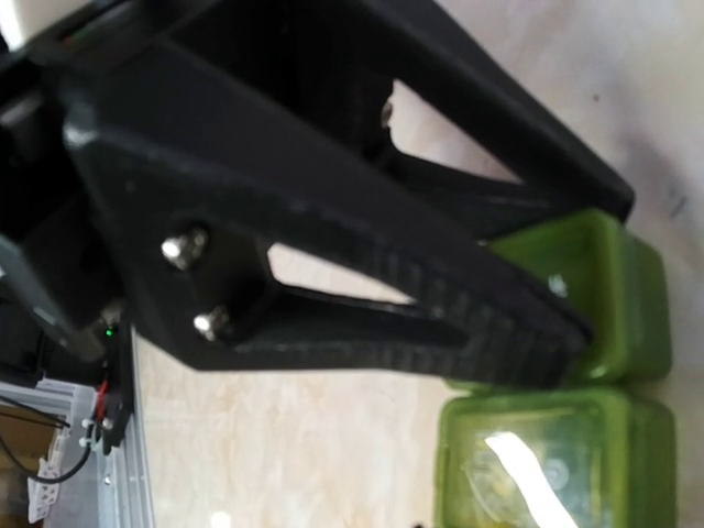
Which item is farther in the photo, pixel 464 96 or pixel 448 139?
pixel 448 139

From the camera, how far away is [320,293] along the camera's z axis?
111 mm

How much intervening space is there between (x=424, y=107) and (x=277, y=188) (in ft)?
0.405

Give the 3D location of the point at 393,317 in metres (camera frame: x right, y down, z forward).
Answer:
(0.008, 0.009, 0.099)

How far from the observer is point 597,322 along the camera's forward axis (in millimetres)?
83

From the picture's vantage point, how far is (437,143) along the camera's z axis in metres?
0.171

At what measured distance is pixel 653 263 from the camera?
0.093 metres

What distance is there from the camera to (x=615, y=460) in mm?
75

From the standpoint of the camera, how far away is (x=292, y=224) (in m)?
0.075

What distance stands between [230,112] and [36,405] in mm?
810

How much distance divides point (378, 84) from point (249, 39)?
0.032 m

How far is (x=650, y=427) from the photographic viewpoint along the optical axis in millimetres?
79

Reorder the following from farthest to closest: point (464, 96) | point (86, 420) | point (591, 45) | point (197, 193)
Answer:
point (86, 420)
point (591, 45)
point (464, 96)
point (197, 193)

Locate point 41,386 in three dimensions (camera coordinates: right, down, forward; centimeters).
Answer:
(-44.0, 17.6, 73.9)

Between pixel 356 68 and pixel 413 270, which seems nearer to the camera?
pixel 413 270

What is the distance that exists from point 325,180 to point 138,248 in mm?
33

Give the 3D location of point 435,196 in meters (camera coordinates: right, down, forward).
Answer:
(0.020, -0.015, 0.126)

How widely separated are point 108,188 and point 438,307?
50mm

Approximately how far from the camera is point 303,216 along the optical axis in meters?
0.074

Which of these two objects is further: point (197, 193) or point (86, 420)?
point (86, 420)

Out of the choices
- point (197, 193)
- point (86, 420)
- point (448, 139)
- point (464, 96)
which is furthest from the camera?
point (86, 420)

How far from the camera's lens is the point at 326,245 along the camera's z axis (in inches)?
3.05
